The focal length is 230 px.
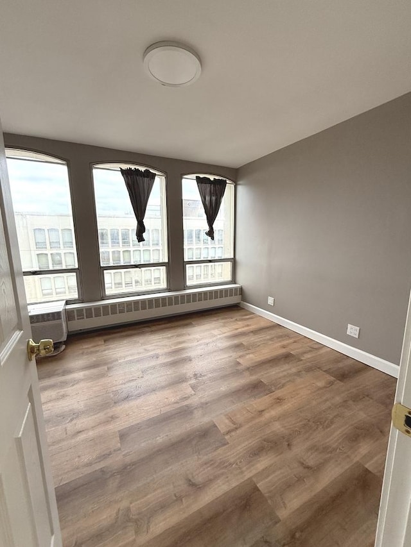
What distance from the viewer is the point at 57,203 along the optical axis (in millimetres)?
3008

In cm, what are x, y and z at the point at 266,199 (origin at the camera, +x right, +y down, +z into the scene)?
(93, -113, 349)

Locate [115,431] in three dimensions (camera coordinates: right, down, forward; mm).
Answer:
(-630, 1115, 1605)

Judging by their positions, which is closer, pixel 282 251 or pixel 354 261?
pixel 354 261

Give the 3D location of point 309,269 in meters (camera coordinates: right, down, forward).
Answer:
(1.33, -0.05, 2.92)

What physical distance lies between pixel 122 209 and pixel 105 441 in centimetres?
284

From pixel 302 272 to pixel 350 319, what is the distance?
79 cm

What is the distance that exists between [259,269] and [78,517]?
130 inches

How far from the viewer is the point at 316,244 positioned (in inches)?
110

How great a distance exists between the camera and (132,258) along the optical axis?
357 centimetres

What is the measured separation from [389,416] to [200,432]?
1455 millimetres

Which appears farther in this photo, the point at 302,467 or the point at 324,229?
the point at 324,229

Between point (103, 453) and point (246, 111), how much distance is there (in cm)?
300

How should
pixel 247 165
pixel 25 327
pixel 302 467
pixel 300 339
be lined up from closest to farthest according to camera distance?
pixel 25 327
pixel 302 467
pixel 300 339
pixel 247 165

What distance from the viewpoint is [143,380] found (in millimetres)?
2166

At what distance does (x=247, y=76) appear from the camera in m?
1.72

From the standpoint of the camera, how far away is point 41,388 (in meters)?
2.06

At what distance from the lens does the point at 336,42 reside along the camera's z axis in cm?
142

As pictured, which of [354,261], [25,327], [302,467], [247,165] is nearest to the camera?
[25,327]

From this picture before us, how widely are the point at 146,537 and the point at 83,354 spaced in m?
1.96

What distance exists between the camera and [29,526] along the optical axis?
2.20 feet

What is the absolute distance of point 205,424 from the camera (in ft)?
5.45

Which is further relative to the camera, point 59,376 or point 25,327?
point 59,376
